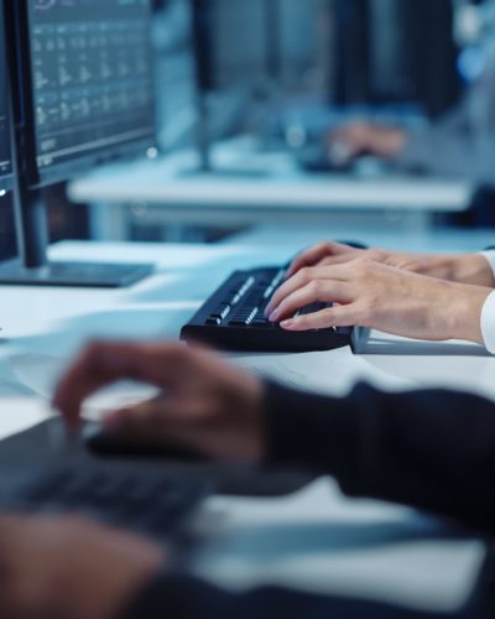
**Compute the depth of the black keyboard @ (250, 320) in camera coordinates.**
Approx. 1572 millimeters.

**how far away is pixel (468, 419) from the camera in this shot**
Approx. 1151 millimeters.

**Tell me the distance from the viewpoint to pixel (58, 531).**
Approx. 1054 millimeters.

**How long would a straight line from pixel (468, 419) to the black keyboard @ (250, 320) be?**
Approx. 452 millimeters.

